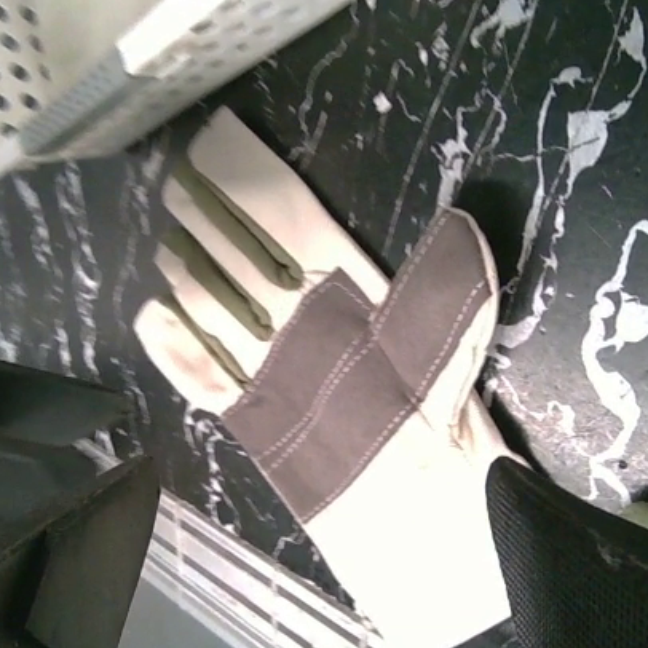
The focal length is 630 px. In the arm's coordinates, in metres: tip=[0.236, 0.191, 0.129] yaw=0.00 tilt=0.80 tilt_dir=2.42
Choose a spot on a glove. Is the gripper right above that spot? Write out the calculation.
Glove: pixel (337, 371)
Where the gripper would land: (521, 349)
Error right in the picture ≈ -0.076 m
Error up in the picture ≈ -0.022 m
Picture right, in the arm's axes = (cos(yaw), sin(yaw)) = (cos(0.00), sin(0.00)) = (1.000, 0.000)
Picture up, in the arm's axes = (-sin(yaw), cos(yaw)) = (0.000, 1.000)
Move = error right * picture right + error up * picture up = -0.076 * (1.000, 0.000) + (-0.022) * (0.000, 1.000) = (-0.076, -0.022) m
Target = tip + move = (0.236, 0.191) + (-0.076, -0.022) = (0.160, 0.169) m
Length of the move = sqrt((-0.076)^2 + (-0.022)^2) = 0.079 m
Lined up (within 0.02 m)? 0.079 >= 0.02, so no
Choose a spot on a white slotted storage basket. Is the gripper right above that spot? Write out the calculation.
White slotted storage basket: pixel (32, 80)
Where the gripper would land: (521, 349)
Error right in the picture ≈ -0.256 m
Error up in the picture ≈ 0.103 m
Picture right, in the arm's axes = (cos(yaw), sin(yaw)) = (cos(0.00), sin(0.00)) = (1.000, 0.000)
Picture up, in the arm's axes = (-sin(yaw), cos(yaw)) = (0.000, 1.000)
Move = error right * picture right + error up * picture up = -0.256 * (1.000, 0.000) + 0.103 * (0.000, 1.000) = (-0.256, 0.103) m
Target = tip + move = (0.236, 0.191) + (-0.256, 0.103) = (-0.020, 0.294) m
Length of the move = sqrt((-0.256)^2 + 0.103^2) = 0.276 m
Lined up (within 0.02 m)? 0.276 >= 0.02, so no
